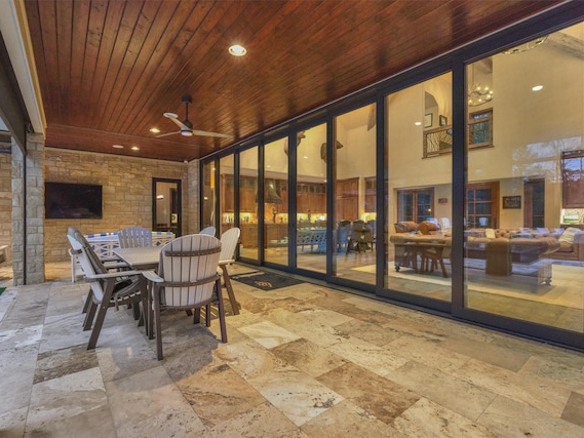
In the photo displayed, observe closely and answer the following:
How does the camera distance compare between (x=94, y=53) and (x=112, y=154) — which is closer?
(x=94, y=53)

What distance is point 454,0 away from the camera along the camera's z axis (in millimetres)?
2329

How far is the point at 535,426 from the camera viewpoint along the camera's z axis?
1545 millimetres

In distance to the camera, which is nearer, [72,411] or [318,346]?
[72,411]

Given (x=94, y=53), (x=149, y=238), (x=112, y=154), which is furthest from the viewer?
(x=112, y=154)

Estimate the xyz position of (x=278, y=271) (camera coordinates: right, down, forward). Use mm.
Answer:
(-271, 1059, 5765)

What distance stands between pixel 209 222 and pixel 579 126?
298 inches

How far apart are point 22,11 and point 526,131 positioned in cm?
515

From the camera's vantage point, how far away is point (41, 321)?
10.2 ft

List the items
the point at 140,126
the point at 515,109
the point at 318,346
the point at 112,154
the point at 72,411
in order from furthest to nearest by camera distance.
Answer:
the point at 112,154 > the point at 140,126 > the point at 515,109 > the point at 318,346 > the point at 72,411

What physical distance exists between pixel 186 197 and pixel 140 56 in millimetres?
6088

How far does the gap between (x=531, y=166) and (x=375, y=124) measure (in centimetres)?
184

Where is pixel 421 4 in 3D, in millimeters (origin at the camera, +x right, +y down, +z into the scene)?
(1069, -1773, 2365)

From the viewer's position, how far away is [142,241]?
4.59 metres

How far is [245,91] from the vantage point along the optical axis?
13.2 feet

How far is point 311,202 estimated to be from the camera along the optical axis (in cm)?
535

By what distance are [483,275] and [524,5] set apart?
104 inches

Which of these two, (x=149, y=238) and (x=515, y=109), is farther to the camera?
(x=149, y=238)

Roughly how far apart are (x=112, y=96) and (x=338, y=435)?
487 cm

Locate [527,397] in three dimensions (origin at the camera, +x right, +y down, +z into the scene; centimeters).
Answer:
(147, 112, 179)

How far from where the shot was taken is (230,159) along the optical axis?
288 inches

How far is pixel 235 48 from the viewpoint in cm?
297

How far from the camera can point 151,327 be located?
273cm
